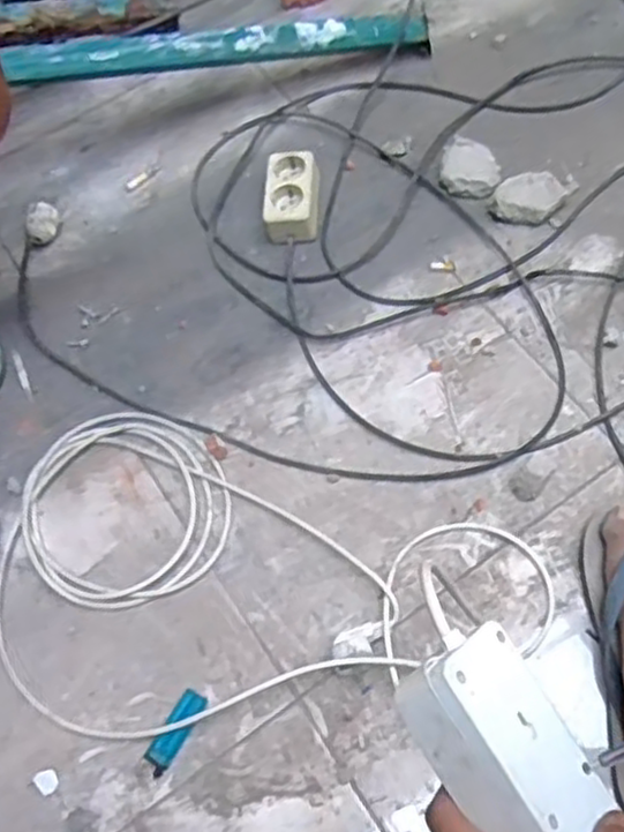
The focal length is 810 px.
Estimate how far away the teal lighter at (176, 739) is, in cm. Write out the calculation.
Endpoints: (203, 695), (153, 774)
True span ≈ 8.4 cm
Span in the image = √((203 − 153)² + (774 − 695)²) = 93 px
Distance = focal length × true span / span in the image = 810 × 8.4 / 93 = 73.2 cm
